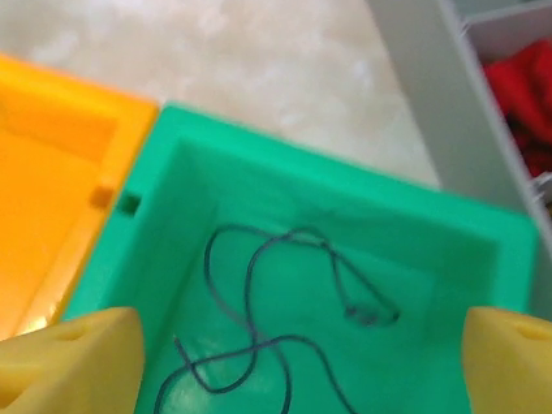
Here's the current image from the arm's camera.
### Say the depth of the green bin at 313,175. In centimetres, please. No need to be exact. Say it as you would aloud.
Fifteen centimetres

